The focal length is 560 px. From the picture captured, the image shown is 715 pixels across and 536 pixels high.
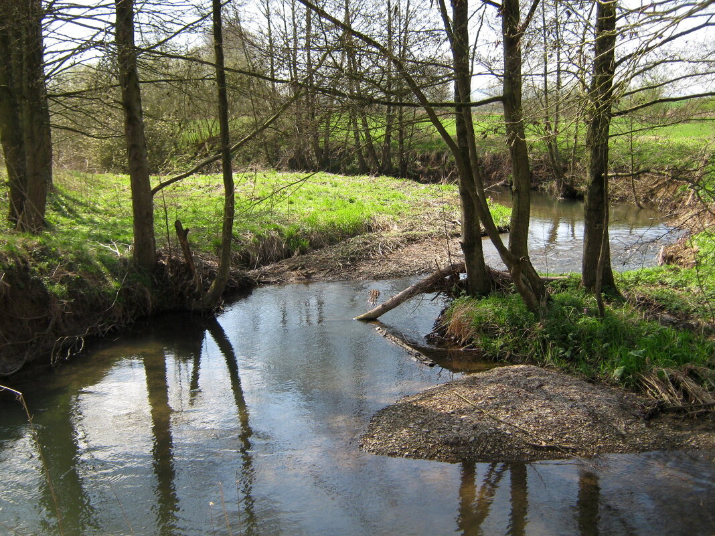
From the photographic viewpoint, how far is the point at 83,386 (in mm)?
7730

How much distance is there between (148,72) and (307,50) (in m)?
4.38

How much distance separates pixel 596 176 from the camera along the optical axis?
27.7 feet

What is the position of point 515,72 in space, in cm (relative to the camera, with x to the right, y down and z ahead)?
(219, -271, 784)

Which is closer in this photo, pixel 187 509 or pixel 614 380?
pixel 187 509

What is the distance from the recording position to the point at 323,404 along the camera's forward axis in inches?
278

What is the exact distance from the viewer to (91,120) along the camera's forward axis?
13664 mm

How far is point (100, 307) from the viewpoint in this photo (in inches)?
379

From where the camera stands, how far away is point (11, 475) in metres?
5.58

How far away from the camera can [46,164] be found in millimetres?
11102

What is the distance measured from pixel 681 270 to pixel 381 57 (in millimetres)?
6482

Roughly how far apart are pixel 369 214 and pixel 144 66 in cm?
884

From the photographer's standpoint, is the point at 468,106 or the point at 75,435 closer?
the point at 75,435

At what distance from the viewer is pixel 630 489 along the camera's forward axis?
501cm

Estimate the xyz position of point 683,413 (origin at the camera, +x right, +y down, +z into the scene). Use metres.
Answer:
(3.56, 1.59, 6.17)

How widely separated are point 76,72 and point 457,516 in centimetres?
964

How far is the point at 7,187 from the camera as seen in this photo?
1230 cm

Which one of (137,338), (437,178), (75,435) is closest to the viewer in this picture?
(75,435)

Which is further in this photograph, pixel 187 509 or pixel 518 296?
pixel 518 296

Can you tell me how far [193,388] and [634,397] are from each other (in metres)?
5.61

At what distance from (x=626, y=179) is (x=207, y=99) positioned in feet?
38.4

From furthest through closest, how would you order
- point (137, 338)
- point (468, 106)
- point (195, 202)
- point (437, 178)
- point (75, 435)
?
1. point (437, 178)
2. point (195, 202)
3. point (137, 338)
4. point (468, 106)
5. point (75, 435)

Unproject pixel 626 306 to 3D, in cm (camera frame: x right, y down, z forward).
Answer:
(392, 56, 823)
